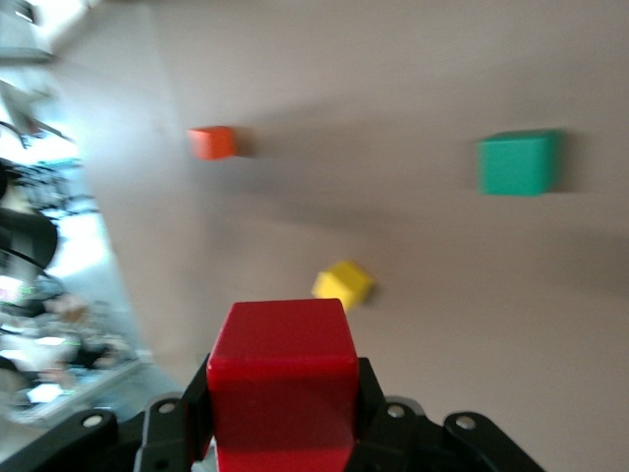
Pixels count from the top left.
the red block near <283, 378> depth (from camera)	13 centimetres.
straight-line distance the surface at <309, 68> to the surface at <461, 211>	26 centimetres.
